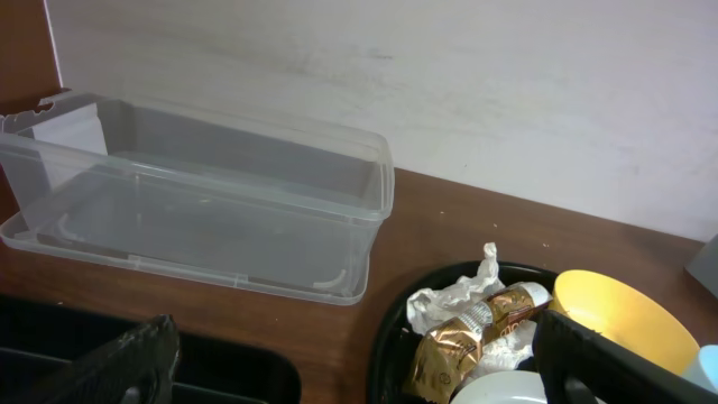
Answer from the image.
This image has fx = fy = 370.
With respect to the yellow bowl at (597, 301), the black tray at (236, 374) is positioned to the left in the frame.
toward the black tray at (236, 374), the camera-relative depth direction for the yellow bowl at (597, 301): closer
